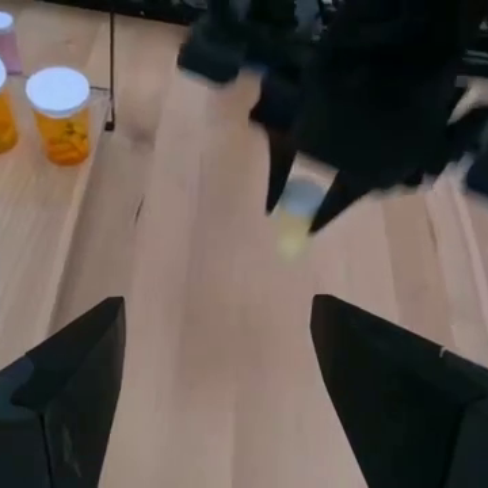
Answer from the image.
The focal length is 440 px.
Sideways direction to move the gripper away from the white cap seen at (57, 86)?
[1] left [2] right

[2] right

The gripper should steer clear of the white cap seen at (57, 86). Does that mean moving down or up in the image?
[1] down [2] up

[1] down

